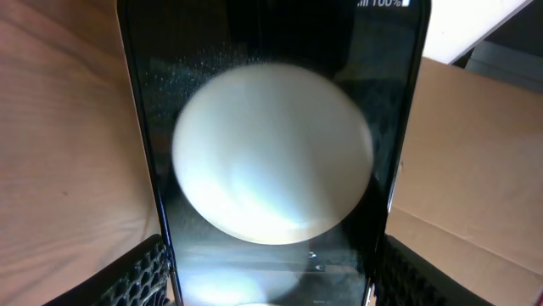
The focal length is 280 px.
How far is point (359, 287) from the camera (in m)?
0.096
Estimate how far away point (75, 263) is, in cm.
28.7
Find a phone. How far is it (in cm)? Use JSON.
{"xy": [351, 39], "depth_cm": 6.4}
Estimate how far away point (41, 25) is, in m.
0.169
